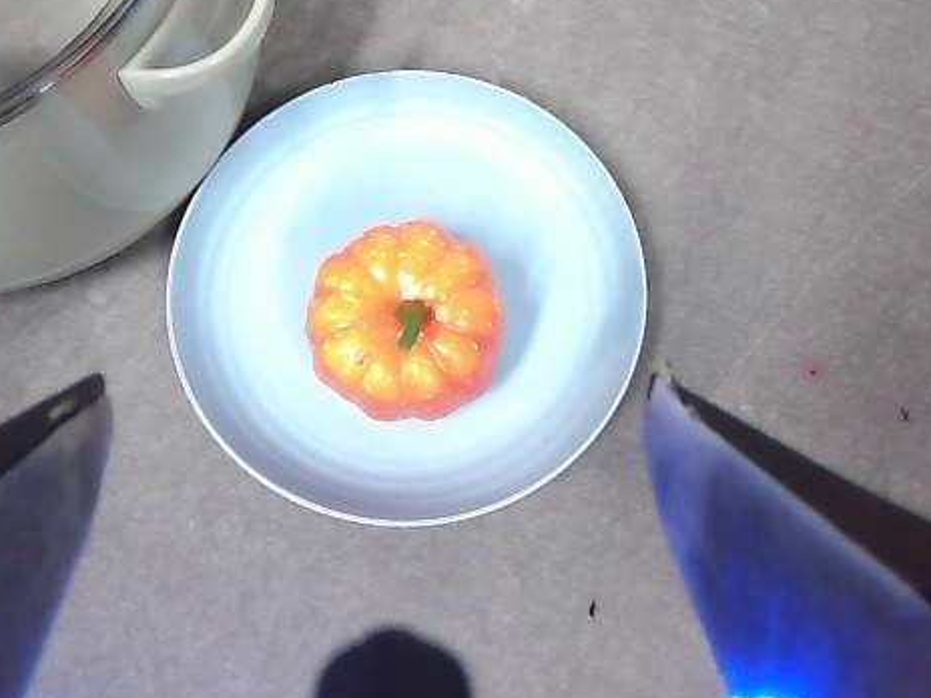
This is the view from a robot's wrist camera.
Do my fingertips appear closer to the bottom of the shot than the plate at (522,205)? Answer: yes
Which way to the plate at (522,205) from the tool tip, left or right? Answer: right
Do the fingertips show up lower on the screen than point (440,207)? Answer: yes
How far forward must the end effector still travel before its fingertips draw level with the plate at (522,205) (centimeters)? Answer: 26.7 centimeters
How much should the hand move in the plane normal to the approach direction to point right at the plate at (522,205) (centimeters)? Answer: 6.5 centimeters to the right, 6.7 centimeters down
